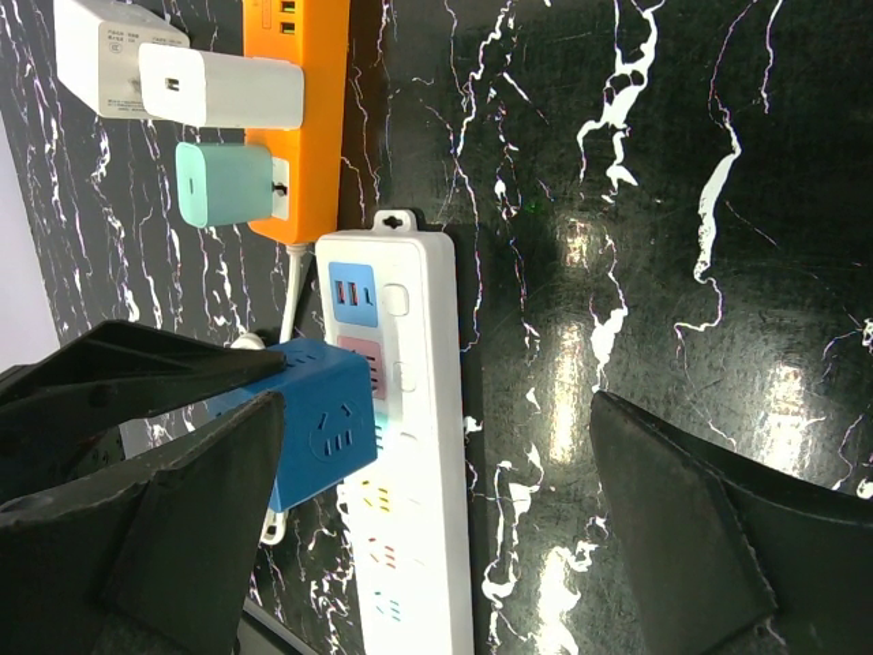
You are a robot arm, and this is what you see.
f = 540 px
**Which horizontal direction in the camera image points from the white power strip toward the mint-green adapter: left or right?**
left

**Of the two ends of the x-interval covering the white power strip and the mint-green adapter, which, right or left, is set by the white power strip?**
right

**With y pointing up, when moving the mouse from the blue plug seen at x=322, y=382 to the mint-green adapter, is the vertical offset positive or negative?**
positive

